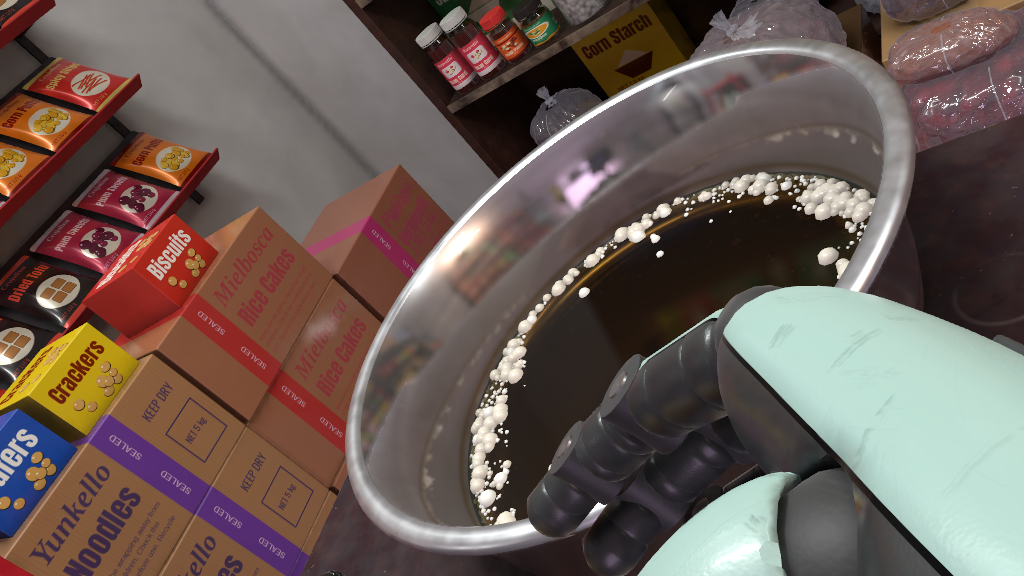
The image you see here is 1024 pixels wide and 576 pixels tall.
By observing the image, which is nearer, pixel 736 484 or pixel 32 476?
pixel 736 484

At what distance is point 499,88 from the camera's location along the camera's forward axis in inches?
103.13

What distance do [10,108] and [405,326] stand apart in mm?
1740

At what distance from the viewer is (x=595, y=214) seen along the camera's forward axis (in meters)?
1.043

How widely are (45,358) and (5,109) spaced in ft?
3.096

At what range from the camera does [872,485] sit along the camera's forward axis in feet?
0.259

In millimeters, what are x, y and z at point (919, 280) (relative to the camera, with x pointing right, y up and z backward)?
(324, 6, -678)

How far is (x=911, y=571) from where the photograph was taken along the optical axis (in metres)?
0.070

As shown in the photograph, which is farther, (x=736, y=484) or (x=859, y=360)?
(x=736, y=484)

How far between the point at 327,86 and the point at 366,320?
127.9 centimetres

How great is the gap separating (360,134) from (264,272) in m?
1.372

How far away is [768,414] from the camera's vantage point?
0.105 m

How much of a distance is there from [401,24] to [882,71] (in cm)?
185.8

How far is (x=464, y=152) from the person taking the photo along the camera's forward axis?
302.8 centimetres

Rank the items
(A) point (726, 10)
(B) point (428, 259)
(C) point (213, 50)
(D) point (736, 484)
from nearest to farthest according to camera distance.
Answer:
(D) point (736, 484)
(B) point (428, 259)
(A) point (726, 10)
(C) point (213, 50)

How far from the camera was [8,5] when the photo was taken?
84.17 inches

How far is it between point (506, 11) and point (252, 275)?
3.628 ft

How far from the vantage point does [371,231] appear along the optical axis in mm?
2107

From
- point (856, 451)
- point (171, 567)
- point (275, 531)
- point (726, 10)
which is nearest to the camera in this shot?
point (856, 451)

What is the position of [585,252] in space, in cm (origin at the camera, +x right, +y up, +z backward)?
(9.1, 4.4, -105.9)

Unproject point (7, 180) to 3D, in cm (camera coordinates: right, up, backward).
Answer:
(-119.1, 25.4, -201.6)

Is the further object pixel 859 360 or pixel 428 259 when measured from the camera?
pixel 428 259

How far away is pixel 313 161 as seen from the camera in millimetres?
3016
